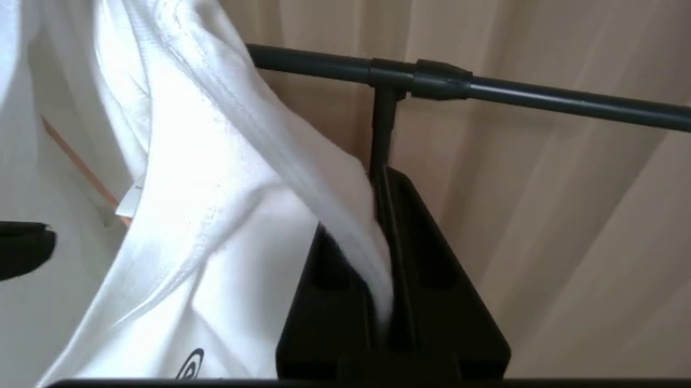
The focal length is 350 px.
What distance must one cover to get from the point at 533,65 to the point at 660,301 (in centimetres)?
56.4

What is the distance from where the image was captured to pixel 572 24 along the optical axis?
1.440 feet

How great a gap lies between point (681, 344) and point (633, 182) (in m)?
0.459

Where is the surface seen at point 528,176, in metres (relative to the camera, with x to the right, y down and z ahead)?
(0.321, -0.030, 0.597)

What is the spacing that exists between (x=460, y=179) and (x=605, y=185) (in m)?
0.227

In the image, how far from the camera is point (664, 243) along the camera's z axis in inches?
23.42

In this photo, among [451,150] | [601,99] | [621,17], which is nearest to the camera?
[601,99]

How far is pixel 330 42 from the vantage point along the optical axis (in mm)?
543

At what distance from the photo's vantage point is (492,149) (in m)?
0.586

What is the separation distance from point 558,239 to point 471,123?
301 mm

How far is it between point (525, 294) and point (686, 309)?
0.279 m

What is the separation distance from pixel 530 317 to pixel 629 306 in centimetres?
20.0

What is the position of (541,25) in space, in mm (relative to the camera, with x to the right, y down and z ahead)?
(260, -219, 449)

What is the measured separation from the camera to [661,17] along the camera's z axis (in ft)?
1.362

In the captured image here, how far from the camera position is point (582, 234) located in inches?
24.97

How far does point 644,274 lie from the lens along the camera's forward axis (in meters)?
0.647

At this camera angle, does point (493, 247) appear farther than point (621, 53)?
Yes

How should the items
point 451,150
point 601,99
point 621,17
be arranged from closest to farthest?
point 601,99, point 621,17, point 451,150

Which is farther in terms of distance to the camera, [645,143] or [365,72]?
[645,143]

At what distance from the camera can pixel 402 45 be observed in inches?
20.22

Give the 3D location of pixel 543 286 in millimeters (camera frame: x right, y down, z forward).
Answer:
(437, 201, 748)

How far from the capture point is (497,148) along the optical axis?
582 mm
